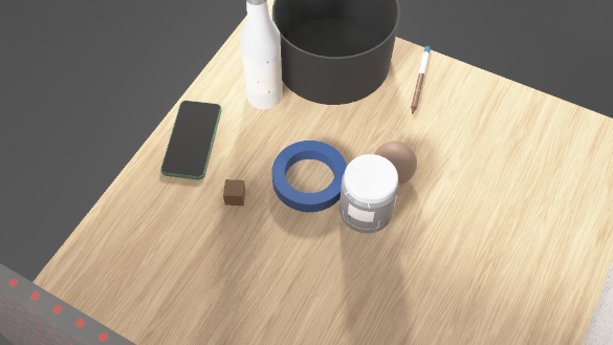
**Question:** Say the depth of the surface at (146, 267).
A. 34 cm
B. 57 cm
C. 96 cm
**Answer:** C. 96 cm

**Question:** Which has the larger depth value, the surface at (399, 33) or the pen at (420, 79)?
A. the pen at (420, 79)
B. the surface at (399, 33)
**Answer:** B. the surface at (399, 33)

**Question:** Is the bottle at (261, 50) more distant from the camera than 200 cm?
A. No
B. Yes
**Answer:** A. No

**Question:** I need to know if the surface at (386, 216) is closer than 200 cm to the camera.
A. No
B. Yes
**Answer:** B. Yes

